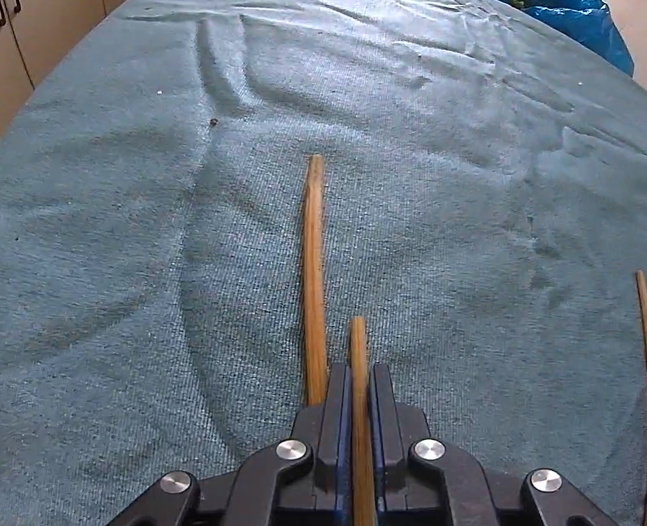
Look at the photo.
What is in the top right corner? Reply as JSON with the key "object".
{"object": "shiny blue plastic bag"}
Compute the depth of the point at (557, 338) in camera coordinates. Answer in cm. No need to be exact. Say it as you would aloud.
fifteen centimetres
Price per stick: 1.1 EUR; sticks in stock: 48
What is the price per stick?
The price per stick is 1.1 EUR.
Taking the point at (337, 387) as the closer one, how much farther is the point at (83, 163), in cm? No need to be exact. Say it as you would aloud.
four centimetres
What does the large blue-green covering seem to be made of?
Woven fabric
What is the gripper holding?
It has a thin wooden stick between its jaws.
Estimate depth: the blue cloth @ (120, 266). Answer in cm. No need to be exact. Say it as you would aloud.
thirteen centimetres
